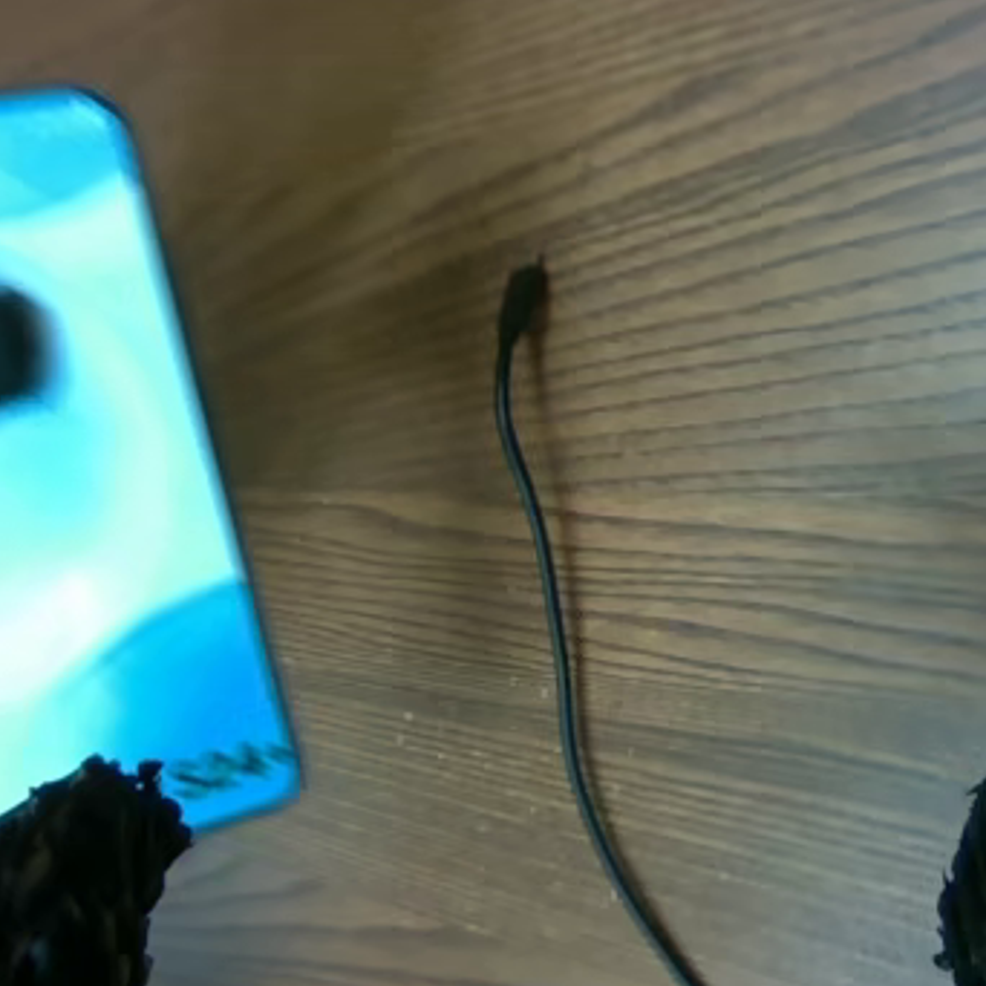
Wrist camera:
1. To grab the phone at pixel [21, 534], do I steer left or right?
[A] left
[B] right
[A] left
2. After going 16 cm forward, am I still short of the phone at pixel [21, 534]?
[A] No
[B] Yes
[A] No
